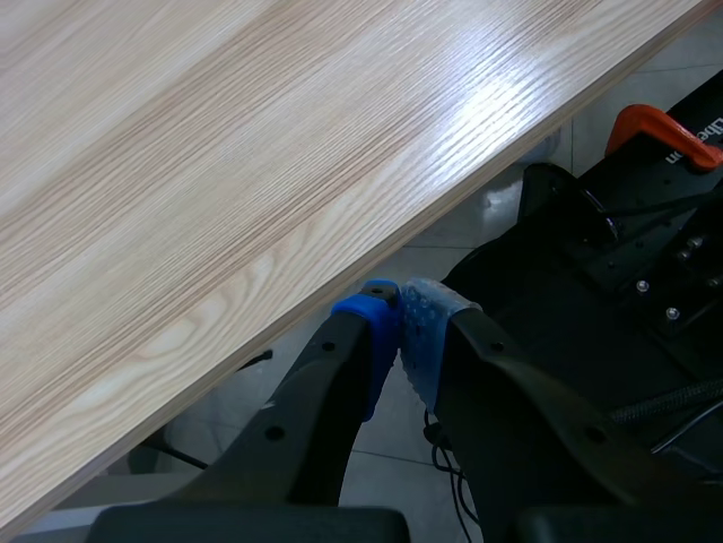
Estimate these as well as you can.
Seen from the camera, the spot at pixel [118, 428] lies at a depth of 8.8 inches.
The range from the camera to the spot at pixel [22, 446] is 9.3 inches.
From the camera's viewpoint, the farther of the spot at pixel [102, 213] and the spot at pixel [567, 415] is the spot at pixel [102, 213].
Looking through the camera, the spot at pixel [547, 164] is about 16.5 inches away.
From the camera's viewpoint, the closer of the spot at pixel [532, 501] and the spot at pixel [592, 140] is the spot at pixel [532, 501].
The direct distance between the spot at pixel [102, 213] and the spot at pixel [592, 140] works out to 41.2 inches.
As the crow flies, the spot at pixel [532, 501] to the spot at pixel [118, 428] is 8.6 inches.
